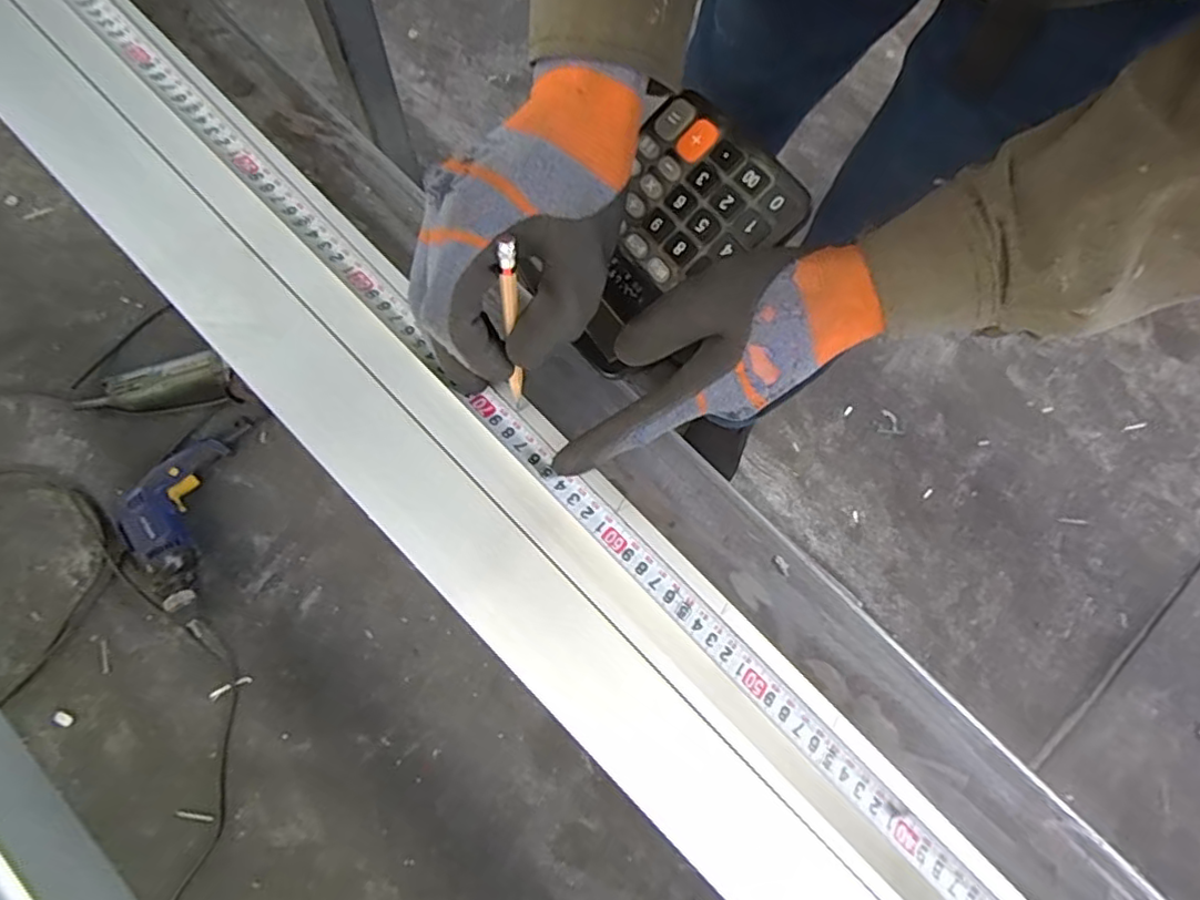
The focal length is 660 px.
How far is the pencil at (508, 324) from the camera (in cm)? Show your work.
Edge pixels: (505, 240), (515, 400)
Real size across the line of sight ~ 7.6 cm
Size in pixels = sqrt((515 - 505)**2 + (400 - 240)**2) = 160 px
Depth = focal length * real size / size in pixels = 660 * 7.6 / 160 = 31.4 cm
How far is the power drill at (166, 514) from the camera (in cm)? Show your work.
Edge pixels: (239, 417), (169, 613)
Real size across the line of sight ~ 30.8 cm
Size in pixels = sqrt((239 - 169)**2 + (613 - 417)**2) = 208 px
Depth = focal length * real size / size in pixels = 660 * 30.8 / 208 = 97.7 cm
